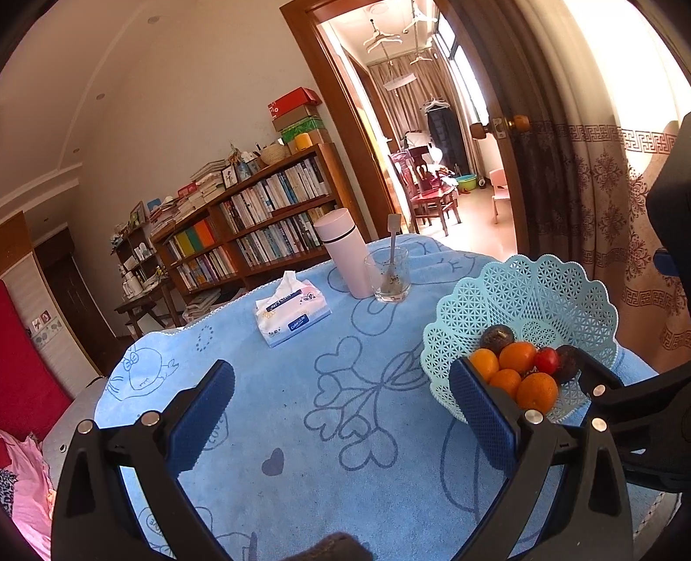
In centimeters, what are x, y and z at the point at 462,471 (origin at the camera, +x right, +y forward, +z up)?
(10.4, 17.6, -16.8)

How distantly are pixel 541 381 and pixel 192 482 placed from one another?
1.337 feet

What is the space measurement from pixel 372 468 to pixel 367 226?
1.422 meters

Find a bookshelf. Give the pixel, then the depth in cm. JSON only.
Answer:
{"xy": [258, 213], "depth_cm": 149.9}

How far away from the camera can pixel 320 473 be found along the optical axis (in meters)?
0.223

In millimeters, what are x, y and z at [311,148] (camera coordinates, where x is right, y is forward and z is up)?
(-159, 1158, 624)

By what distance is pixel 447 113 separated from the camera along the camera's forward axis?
11.896 feet

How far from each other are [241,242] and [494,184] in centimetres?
256.5

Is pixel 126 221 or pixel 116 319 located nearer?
pixel 126 221

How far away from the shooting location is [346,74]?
1278 millimetres

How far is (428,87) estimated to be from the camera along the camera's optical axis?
3.795 meters

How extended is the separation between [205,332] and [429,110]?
4.733m

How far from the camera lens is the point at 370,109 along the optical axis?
2.503m

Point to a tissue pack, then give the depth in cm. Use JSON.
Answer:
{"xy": [292, 315], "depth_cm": 45.4}

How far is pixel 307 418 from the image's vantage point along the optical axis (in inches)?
11.67

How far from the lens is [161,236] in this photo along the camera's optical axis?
172.5 cm

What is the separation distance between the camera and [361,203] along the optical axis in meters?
1.484

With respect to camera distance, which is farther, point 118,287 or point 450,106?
point 450,106

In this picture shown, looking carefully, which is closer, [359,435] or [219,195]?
[359,435]
